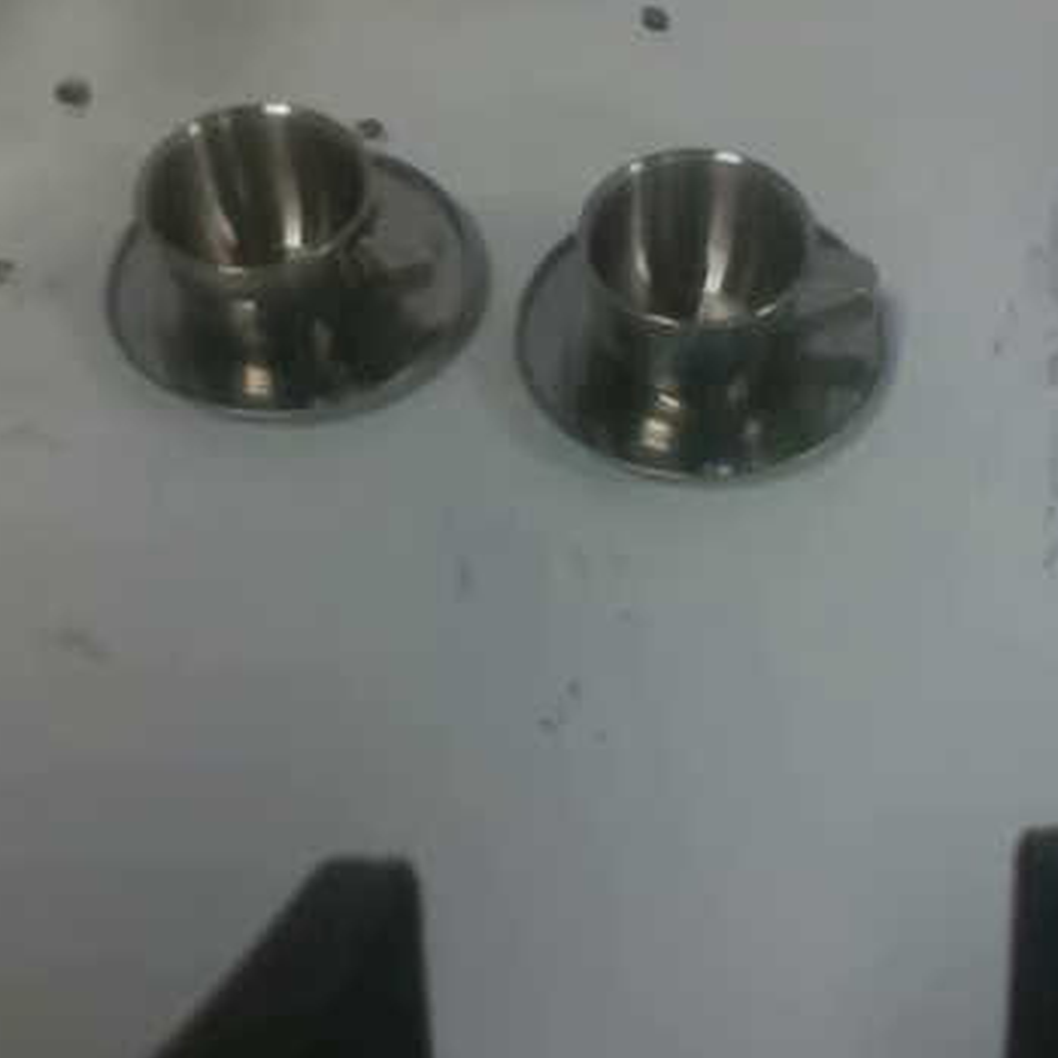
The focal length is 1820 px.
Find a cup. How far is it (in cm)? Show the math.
Pixel: (707, 268)
Opposite edges: (609, 178), (787, 356)
Span in the image = √((787 − 609)² + (356 − 178)²) = 252 px
Real span ≈ 6.1 cm
Distance from the camera = focal length × real span ÷ span in the image = 1820 × 6.1 ÷ 252 = 44.1 cm
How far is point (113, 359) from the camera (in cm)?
46.3
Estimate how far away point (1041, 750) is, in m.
0.397
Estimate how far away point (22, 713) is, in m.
0.401
